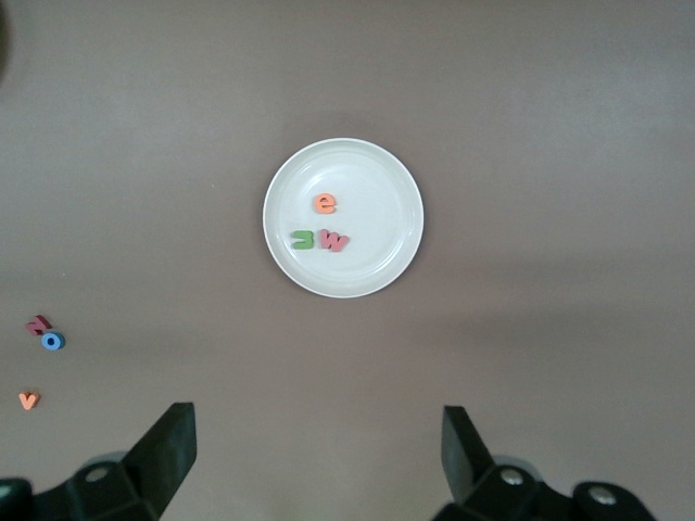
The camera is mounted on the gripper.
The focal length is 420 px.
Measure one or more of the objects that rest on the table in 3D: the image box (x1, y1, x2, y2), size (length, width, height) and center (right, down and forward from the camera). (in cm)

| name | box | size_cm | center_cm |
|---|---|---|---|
| white plate | [263, 138, 424, 298] | [19.4, 19.4, 1.9] | [-0.6, -5.1, 53.5] |

